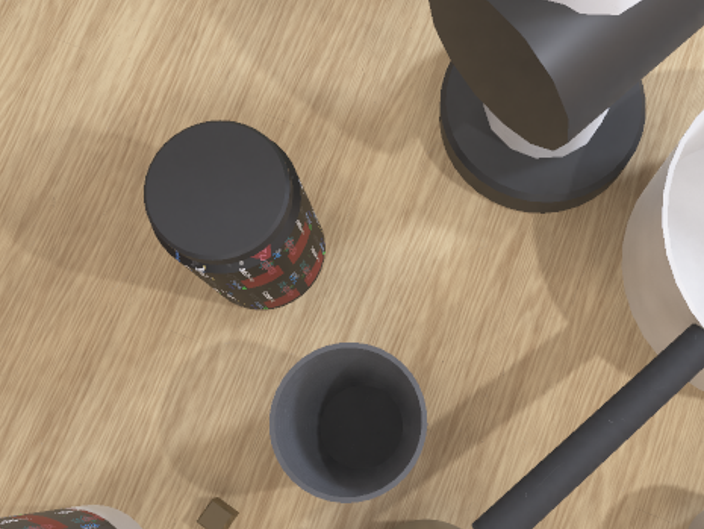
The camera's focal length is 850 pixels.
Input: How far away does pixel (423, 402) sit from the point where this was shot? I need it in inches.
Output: Estimated at 18.5 inches.
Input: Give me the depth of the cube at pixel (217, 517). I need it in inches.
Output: 21.7 inches from the camera.
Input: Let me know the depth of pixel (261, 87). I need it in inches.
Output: Pixel (261, 87) sits about 24.9 inches away.
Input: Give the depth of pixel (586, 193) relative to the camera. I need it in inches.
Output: About 22.2 inches from the camera.
